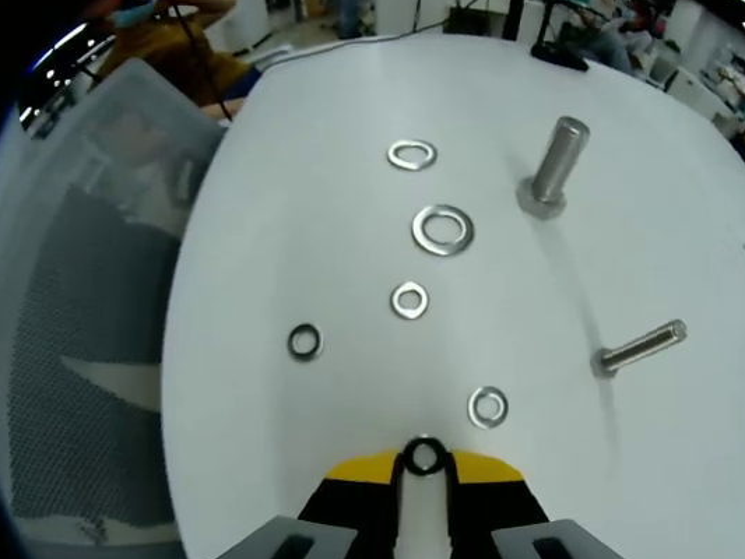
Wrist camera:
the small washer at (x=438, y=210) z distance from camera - 167mm.
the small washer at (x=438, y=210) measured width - 34mm.
